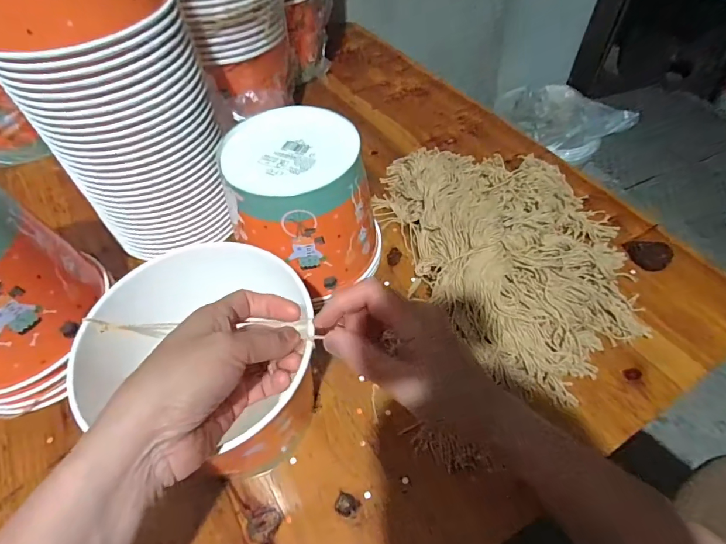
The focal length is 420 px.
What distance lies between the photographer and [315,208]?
37.0cm

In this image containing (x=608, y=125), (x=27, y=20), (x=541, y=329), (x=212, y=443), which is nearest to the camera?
(x=212, y=443)

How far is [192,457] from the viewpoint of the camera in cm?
21.4

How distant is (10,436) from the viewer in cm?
38.9

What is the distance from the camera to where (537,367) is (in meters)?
0.382

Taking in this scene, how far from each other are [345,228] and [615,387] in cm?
29.4

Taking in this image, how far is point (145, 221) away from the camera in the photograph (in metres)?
0.469

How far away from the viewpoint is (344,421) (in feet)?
1.274

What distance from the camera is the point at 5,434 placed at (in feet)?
1.276

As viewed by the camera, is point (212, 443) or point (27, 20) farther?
point (27, 20)

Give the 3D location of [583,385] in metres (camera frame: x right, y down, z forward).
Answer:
(0.206, 0.107, 0.397)

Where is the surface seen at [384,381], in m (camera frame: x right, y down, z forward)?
(0.013, 0.067, 0.258)

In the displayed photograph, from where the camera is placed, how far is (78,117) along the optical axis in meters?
0.384

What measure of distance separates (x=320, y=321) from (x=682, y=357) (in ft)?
1.198

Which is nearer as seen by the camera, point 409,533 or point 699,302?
point 409,533

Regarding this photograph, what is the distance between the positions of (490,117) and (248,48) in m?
0.371

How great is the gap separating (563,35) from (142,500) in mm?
1648

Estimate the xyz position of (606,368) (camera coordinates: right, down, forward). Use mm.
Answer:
(233, 93, 406)

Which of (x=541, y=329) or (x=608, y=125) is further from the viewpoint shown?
(x=608, y=125)

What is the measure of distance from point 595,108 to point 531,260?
3.163 ft

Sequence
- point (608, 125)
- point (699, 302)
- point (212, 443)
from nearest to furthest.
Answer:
point (212, 443)
point (699, 302)
point (608, 125)

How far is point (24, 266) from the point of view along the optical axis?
1.112ft

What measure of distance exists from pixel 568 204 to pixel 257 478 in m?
0.460
